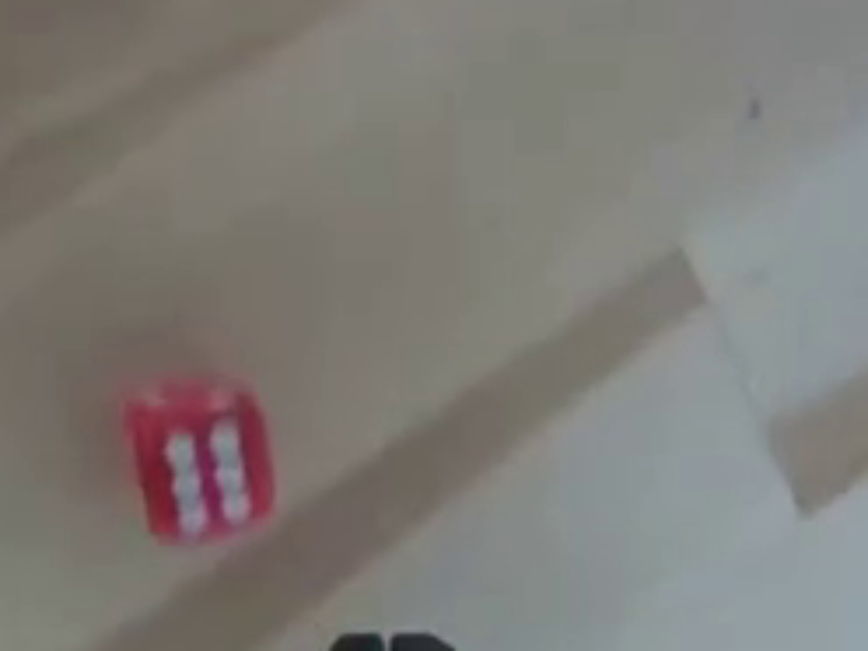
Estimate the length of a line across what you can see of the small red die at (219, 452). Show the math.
Physical size ≈ 1.4 cm
Edge pixels: (133, 473), (266, 442)
Size in the image = √((266 − 133)² + (473 − 442)²) = 137 px
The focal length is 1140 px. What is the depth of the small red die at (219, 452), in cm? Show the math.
Depth = focal length × physical size / size in the image = 1140 × 1.4 / 137 = 11.6 cm
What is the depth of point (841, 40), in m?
0.13
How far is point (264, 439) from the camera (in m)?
0.12
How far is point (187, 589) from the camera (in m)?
0.13
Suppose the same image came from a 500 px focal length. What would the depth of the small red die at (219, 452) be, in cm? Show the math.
Depth = focal length × physical size / size in the image = 500 × 1.4 / 137 = 5.1 cm
